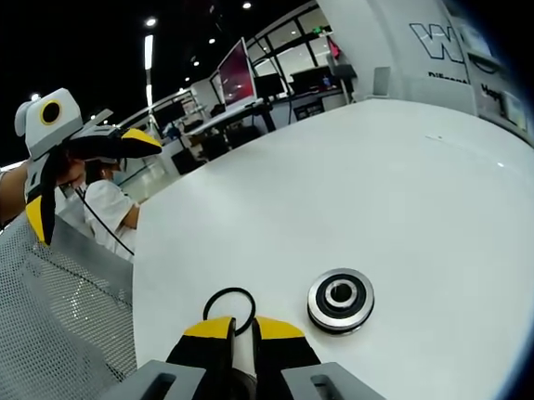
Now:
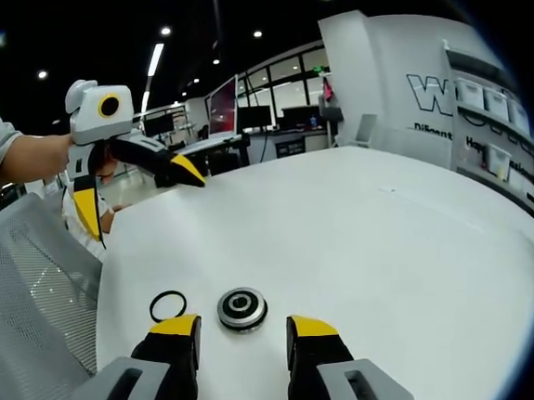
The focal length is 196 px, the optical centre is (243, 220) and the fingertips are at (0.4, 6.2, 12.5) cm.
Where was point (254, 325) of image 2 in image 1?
[359, 325]
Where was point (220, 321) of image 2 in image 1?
[312, 322]
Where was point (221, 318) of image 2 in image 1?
[313, 318]
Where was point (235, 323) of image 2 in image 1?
[336, 325]
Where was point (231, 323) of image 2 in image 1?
[330, 325]
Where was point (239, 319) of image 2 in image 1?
[342, 319]
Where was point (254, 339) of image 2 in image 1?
[356, 342]
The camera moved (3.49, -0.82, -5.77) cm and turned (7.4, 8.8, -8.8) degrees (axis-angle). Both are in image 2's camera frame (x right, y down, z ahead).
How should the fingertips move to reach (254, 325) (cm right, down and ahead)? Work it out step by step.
Same point in image 1: (359, 325)
Lens distortion: too large to triangulate
Depth: about 14.5 cm
Right of the camera: about 0.9 cm
Down from the camera: about 8.7 cm
From the fingertips = (right, down, depth) - fingertips = (0.9, 8.7, 14.5) - (0.4, 6.2, 12.5) = (0.5, 2.5, 2.0) cm
Between the fingers? no
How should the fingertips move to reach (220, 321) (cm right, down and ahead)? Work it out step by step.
Same point in image 1: (312, 322)
Lens distortion: too large to triangulate
Depth: about 15.4 cm
Right of the camera: about -2.0 cm
Down from the camera: about 8.8 cm
From the fingertips = (right, down, depth) - fingertips = (-2.0, 8.8, 15.4) - (0.4, 6.2, 12.5) = (-2.4, 2.6, 2.9) cm
Between the fingers? no
